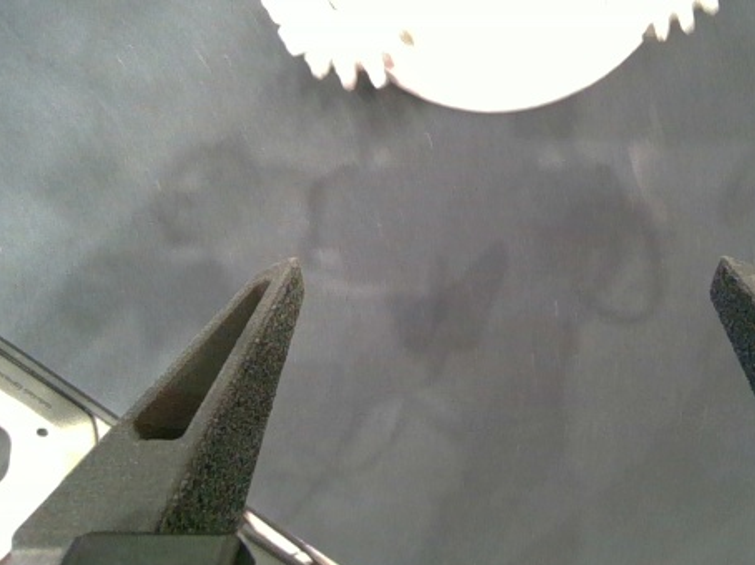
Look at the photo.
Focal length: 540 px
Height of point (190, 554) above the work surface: 18.1 centimetres
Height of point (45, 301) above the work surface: 0.0 centimetres
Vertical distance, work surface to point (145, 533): 17.9 centimetres
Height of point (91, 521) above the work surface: 17.6 centimetres
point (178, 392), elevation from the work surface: 15.2 centimetres
